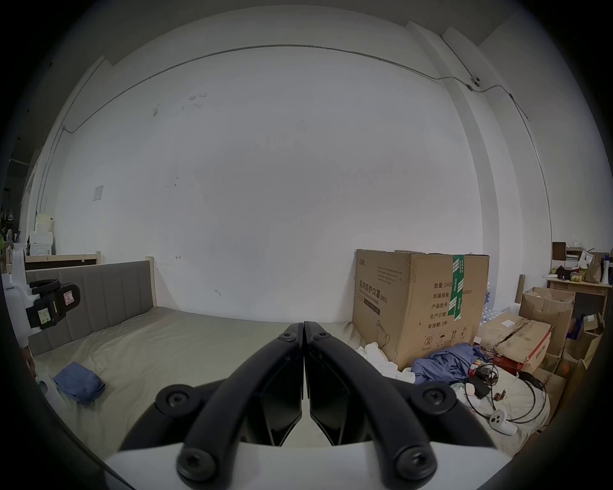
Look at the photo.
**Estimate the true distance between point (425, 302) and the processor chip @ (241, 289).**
I don't see the processor chip anywhere in the frame.

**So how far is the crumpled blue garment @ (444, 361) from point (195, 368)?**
Approximately 97.1 cm

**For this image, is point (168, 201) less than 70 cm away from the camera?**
No

